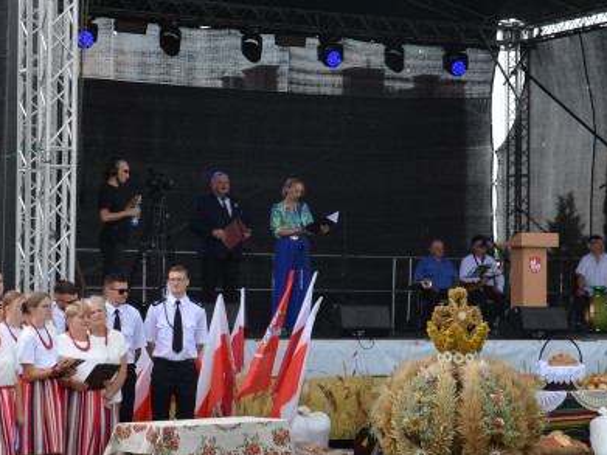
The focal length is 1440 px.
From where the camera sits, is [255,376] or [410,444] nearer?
[410,444]

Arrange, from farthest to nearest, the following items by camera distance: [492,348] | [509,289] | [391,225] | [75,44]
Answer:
[391,225] → [509,289] → [492,348] → [75,44]

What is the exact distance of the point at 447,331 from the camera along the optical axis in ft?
27.2

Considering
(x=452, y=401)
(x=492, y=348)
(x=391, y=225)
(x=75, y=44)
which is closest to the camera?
(x=452, y=401)

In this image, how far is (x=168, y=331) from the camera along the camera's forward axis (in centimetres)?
973

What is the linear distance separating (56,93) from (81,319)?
212cm

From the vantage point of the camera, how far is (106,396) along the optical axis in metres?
8.70

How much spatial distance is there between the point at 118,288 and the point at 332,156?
8870 millimetres

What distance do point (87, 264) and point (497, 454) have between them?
931 cm

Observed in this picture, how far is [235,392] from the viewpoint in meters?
9.95

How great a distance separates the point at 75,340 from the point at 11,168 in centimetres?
247

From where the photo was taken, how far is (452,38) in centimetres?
1827

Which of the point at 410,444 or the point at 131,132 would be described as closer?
the point at 410,444

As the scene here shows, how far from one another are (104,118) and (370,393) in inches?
267

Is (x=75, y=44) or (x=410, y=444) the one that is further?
(x=75, y=44)

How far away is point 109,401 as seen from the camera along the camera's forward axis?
8752mm

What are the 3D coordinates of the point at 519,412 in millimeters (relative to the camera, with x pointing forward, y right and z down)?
(8204, 1221, 1042)

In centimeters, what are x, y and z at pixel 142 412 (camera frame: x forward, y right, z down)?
(989, -109, 125)

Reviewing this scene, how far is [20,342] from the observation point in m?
8.25

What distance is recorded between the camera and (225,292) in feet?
40.7

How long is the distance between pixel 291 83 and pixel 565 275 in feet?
13.6

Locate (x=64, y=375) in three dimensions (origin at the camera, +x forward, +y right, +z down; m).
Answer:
(8.36, -1.37, 0.84)

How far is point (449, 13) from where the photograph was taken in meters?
18.0
